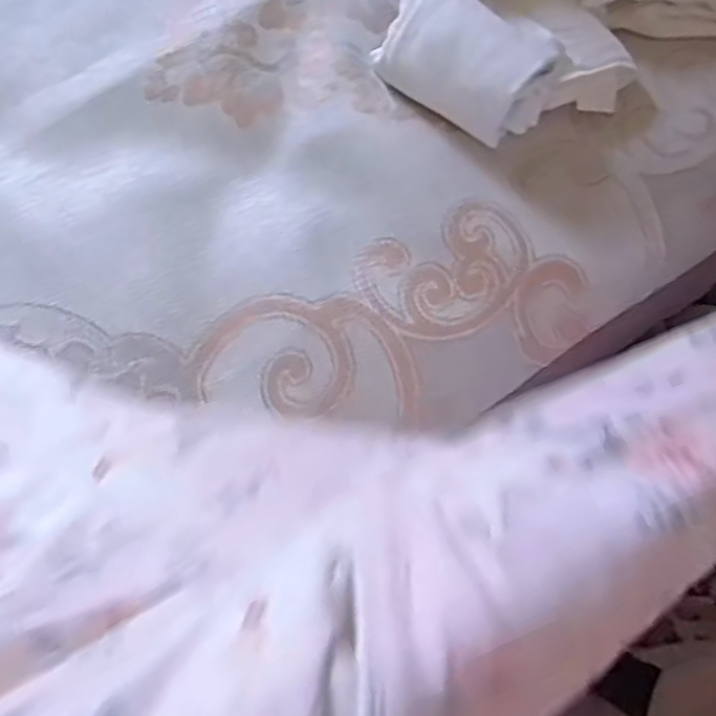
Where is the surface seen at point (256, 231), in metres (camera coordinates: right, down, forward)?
(-0.059, -0.074, 0.426)

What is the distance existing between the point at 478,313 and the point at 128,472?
198mm

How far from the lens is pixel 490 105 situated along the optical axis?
396mm

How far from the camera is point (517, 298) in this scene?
1.379 ft

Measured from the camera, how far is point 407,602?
19.5cm

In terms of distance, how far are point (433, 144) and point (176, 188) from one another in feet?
0.505

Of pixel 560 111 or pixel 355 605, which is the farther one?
pixel 560 111

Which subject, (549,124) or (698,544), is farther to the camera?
(549,124)

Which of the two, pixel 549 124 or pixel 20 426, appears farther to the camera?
pixel 549 124

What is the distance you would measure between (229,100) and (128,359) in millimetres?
167

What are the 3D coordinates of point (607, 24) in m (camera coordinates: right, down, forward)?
(0.144, -0.191, 0.412)

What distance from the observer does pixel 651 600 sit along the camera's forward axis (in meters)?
0.221

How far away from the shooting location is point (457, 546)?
20.7 centimetres

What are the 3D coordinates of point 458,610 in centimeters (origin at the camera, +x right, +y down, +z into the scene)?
(2.3, 5.7, 19.2)

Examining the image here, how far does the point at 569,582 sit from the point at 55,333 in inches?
12.55

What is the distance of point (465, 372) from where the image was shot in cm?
41.6

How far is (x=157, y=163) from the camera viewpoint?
1.429 ft

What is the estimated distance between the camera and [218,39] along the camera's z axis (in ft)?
1.456

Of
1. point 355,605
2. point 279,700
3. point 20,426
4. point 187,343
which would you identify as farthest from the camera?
point 187,343

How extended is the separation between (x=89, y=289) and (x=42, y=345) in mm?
40

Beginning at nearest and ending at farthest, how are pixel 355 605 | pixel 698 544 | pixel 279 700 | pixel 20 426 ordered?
pixel 279 700, pixel 355 605, pixel 698 544, pixel 20 426

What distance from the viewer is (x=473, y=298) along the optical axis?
0.418 m

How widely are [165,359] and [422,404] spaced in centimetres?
14.1
